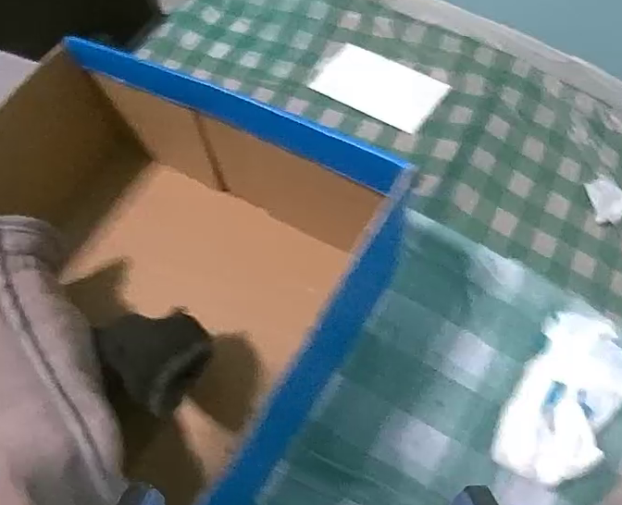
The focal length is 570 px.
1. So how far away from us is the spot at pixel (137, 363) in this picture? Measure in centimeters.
26.9 cm
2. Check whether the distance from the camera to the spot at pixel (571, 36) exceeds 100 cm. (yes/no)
No
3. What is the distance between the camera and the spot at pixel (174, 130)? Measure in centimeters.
33.6 cm
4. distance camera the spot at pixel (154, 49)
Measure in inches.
36.5 in
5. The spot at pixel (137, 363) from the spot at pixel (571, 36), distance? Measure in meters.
0.802 m
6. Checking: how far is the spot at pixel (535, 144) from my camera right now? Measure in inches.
30.6 in
